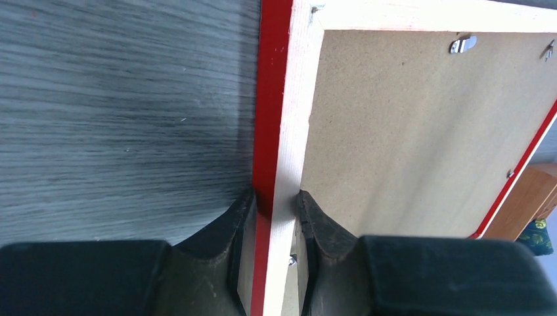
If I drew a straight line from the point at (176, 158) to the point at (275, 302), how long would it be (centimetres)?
12.1 cm.

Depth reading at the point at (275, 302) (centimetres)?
18.3 cm.

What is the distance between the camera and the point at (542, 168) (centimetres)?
50.6 cm.

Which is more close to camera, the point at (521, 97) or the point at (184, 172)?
The point at (184, 172).

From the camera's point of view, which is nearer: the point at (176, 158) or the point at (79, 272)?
The point at (79, 272).

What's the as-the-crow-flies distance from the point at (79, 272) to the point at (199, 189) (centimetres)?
9.9 cm.

